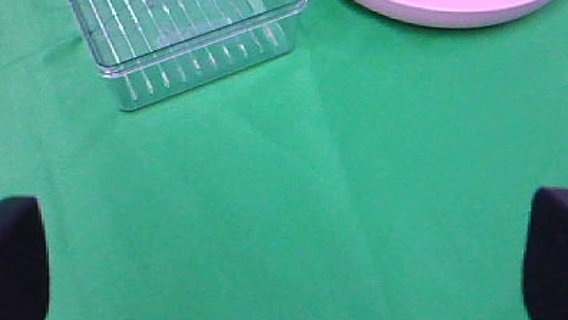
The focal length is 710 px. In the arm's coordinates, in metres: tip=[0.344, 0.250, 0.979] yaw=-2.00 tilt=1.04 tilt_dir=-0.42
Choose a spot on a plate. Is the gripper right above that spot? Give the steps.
Plate: at (479, 0)
Going straight down, the gripper lands: below the image
Error right in the image ≈ 0.142 m
Error up in the image ≈ 0.293 m
Image right, in the arm's axes = (cos(yaw), sin(yaw)) = (cos(-2.00), sin(-2.00)) = (-0.416, -0.909)
Image up, in the arm's axes = (-sin(yaw), cos(yaw)) = (0.909, -0.416)
Move = error right × image right + error up × image up = 0.142 × (-0.416, -0.909) + 0.293 × (0.909, -0.416) = (0.207, -0.251) m
New position = tip + move = (0.344, 0.250) + (0.207, -0.251) = (0.551, -0.001) m
Distance to move = √(0.207² + (-0.251)²) = 0.325 m
Lined up (within 0.02 m)? 0.325 ≥ 0.02, so no
